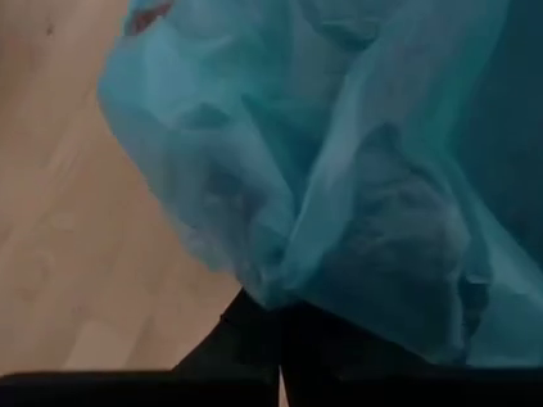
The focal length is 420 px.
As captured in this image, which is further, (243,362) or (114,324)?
(114,324)

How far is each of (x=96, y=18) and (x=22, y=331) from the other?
0.270m

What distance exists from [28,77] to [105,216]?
0.444 ft

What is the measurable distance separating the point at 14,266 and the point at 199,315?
0.154 m

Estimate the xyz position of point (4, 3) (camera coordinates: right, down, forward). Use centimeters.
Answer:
(-23.0, -17.2, 34.0)

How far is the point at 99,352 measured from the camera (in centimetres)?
32.2

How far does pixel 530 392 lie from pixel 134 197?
1.101 feet

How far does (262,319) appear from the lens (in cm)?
7.3

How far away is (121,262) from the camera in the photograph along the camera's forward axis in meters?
0.334

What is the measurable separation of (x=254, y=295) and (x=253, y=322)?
1.2 cm

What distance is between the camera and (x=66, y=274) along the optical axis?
1.065ft

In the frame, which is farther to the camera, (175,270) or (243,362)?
(175,270)

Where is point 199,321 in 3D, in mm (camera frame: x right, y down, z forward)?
(-60, 98, 340)

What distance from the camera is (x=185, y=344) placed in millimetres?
336

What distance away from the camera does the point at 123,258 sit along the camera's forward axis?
13.17 inches

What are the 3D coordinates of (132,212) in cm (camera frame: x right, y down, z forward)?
(-11.6, 0.8, 34.0)

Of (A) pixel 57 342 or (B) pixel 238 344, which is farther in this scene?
(A) pixel 57 342

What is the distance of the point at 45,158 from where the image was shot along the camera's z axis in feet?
1.089

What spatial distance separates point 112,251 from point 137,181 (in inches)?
2.42

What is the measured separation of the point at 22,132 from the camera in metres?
0.331

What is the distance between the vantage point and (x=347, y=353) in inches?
2.46
